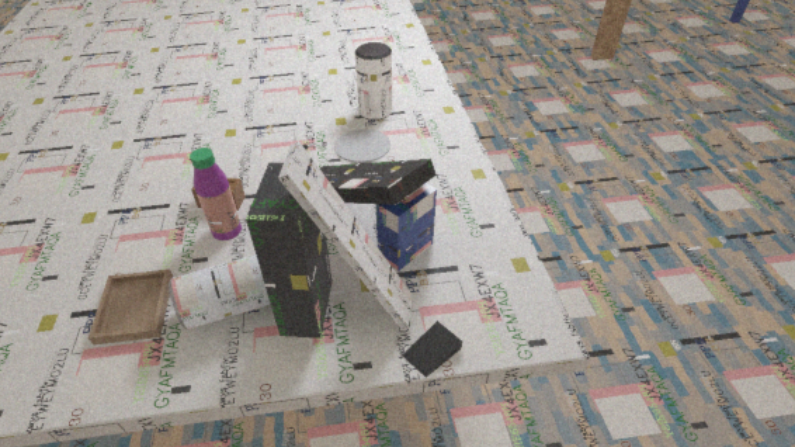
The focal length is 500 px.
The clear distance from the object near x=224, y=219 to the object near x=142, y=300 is 85 millimetres.
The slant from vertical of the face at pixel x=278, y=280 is 0°.
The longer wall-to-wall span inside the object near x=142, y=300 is 92 millimetres.
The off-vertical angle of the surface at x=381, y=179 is 63°.
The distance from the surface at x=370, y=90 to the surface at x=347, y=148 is 118 millimetres.
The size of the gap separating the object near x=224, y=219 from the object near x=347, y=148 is 220 millimetres.
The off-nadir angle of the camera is 48°.
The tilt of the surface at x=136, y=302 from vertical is 90°.
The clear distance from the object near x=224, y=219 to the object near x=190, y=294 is 97 millimetres.
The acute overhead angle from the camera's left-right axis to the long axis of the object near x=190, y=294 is 23°.
